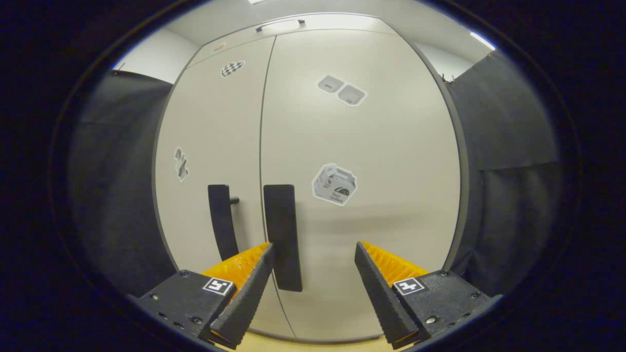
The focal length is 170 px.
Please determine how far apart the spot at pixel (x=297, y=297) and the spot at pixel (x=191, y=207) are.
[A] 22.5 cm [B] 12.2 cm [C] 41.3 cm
A
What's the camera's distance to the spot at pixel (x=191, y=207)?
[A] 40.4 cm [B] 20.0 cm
B
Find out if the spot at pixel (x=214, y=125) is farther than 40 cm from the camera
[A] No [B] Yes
A
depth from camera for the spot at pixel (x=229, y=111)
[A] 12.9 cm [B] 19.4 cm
B
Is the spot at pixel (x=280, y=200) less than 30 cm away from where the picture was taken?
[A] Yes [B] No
A
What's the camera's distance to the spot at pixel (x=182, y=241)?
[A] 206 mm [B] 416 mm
A
